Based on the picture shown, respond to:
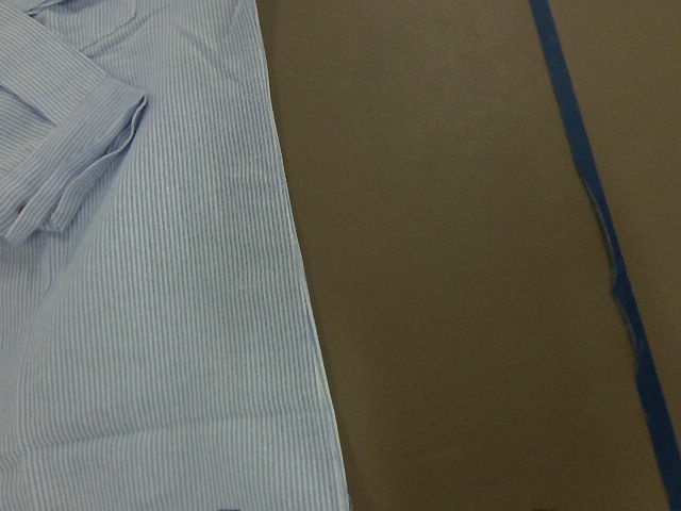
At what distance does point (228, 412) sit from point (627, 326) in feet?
0.642

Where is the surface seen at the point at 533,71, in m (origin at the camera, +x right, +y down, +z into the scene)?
(0.103, -0.098, 0.263)

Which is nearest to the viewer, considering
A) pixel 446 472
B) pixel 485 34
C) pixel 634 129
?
pixel 446 472

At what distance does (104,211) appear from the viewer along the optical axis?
28.0 centimetres

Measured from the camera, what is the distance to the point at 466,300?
243 millimetres

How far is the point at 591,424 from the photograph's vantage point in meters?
0.221

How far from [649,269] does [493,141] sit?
0.097 metres

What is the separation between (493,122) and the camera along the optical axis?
0.261m

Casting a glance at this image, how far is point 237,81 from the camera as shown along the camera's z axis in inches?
11.57

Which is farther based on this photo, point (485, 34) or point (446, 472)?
point (485, 34)

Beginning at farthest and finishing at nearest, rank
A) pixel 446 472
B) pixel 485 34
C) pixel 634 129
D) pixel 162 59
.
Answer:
pixel 162 59 > pixel 485 34 > pixel 634 129 > pixel 446 472

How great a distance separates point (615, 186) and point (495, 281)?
2.97 inches

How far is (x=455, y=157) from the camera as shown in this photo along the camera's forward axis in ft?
0.854

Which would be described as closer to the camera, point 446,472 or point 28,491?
point 446,472

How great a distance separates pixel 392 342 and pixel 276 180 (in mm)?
109

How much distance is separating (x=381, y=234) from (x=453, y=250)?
3.8 centimetres

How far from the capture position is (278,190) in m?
0.272

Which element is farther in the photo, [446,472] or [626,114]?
[626,114]

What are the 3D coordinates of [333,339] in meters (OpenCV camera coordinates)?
(-0.004, 0.043, 0.250)

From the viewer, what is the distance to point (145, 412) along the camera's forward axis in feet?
0.831

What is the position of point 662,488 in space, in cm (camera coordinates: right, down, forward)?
(13.8, 10.1, 21.0)

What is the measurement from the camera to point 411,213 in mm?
258

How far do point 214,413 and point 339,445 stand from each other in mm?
66
